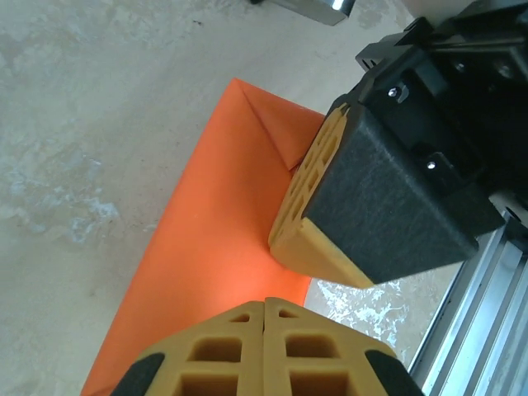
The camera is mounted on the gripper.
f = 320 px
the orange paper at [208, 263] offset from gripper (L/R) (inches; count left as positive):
1
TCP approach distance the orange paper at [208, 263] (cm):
4
